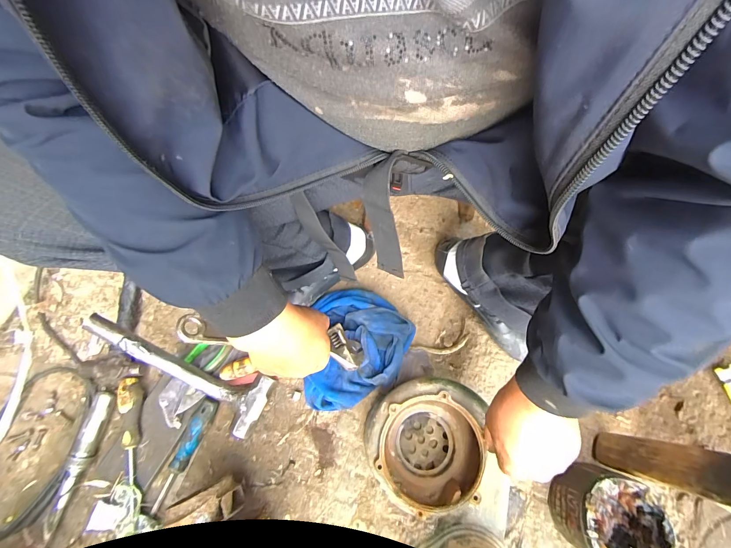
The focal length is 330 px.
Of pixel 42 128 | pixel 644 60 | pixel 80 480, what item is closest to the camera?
pixel 644 60

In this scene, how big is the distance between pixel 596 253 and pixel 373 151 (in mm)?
177

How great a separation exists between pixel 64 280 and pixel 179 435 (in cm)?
38.9

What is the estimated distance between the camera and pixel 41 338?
2.062ft

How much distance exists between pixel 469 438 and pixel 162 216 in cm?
50.4

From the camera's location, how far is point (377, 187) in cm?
26.8

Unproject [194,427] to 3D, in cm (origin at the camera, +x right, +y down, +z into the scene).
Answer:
(-28.3, 25.4, 55.1)

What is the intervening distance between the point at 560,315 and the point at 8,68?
0.387 m

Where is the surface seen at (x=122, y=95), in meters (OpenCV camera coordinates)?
(-0.109, -0.080, 0.150)

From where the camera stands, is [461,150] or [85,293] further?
[85,293]

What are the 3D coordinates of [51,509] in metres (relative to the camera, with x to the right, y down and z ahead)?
(-0.495, 0.371, 0.525)

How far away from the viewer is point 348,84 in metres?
0.185

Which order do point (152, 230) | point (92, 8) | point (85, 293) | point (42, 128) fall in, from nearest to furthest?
point (92, 8), point (42, 128), point (152, 230), point (85, 293)

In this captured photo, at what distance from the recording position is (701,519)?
0.526 meters

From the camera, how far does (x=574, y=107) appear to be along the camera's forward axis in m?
0.126

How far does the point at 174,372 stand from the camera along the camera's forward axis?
0.535 meters

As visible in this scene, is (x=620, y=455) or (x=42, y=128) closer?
(x=42, y=128)

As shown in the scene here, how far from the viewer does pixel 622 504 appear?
0.492m

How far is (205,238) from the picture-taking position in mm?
256

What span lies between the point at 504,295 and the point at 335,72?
40.3 centimetres

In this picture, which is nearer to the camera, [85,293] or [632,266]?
[632,266]

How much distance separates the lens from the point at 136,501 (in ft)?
1.724

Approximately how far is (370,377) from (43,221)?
0.430 m
